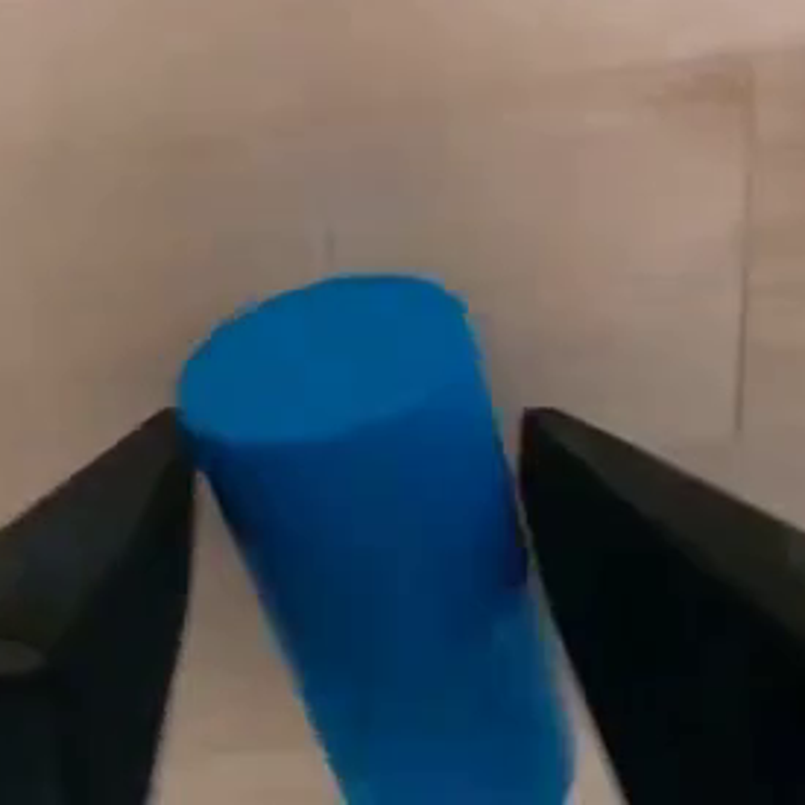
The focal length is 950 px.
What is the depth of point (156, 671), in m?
0.084
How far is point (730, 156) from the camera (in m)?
0.105
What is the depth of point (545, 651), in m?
0.108
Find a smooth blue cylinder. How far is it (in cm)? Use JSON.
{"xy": [338, 420], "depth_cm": 8.8}
